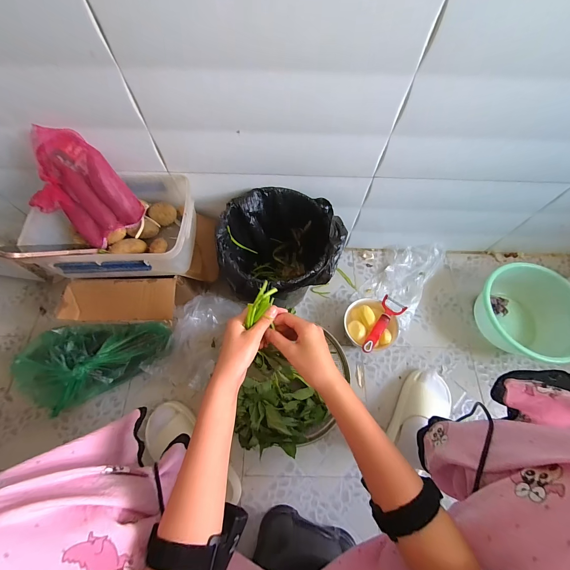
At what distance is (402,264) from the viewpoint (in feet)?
2.74

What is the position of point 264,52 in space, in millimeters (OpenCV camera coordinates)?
(-45, -506, 581)

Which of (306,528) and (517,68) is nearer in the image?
(306,528)

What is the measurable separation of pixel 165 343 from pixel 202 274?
0.20 metres

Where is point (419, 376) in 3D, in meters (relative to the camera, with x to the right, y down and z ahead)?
(0.348, 0.236, 0.690)

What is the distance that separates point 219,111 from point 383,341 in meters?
0.66

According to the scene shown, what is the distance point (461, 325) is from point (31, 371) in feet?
3.70

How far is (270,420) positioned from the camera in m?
0.54

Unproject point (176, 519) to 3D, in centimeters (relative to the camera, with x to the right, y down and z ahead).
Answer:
(-11.4, 24.6, 28.1)

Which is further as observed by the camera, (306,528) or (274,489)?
(274,489)

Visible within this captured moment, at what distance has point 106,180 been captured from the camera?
539 mm

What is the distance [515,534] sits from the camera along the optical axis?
26.1cm

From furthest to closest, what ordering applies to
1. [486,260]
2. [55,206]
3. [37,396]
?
[486,260] > [37,396] > [55,206]

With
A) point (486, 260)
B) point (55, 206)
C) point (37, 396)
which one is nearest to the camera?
point (55, 206)

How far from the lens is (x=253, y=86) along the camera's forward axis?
0.60 metres

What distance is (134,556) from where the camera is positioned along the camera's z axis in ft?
0.91

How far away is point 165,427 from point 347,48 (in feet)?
3.14

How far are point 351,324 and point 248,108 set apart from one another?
577 millimetres

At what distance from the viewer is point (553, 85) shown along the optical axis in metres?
0.60

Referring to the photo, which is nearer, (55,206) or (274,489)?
(55,206)

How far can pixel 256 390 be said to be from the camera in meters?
0.57

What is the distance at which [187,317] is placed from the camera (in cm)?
71.2

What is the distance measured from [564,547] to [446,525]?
0.09 metres
